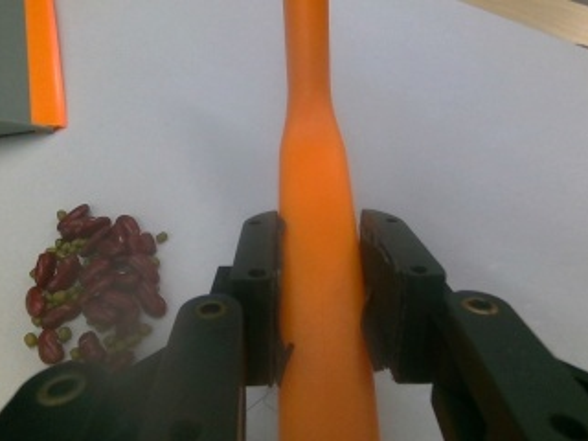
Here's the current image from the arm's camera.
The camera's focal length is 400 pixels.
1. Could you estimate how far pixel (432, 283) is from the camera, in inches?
~3.0 in
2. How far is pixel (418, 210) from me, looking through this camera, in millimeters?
~197 mm
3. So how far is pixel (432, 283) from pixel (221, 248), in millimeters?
~121 mm
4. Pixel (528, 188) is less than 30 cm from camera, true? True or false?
True
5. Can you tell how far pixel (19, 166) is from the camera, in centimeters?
~20.3 cm
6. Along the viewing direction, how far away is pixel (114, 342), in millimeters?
~154 mm
